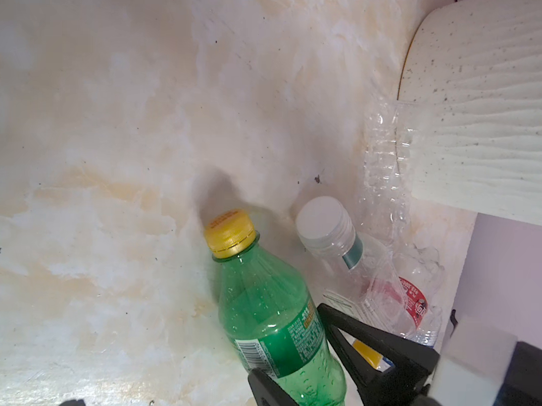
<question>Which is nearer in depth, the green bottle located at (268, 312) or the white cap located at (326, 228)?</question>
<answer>The green bottle</answer>
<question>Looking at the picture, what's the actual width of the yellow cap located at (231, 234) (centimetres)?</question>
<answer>2.9 centimetres</answer>
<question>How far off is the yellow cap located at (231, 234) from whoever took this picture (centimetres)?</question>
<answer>19.5 centimetres</answer>
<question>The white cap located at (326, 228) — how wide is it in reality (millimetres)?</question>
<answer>39 millimetres</answer>
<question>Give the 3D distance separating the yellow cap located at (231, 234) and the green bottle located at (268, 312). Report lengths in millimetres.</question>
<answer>48 millimetres</answer>
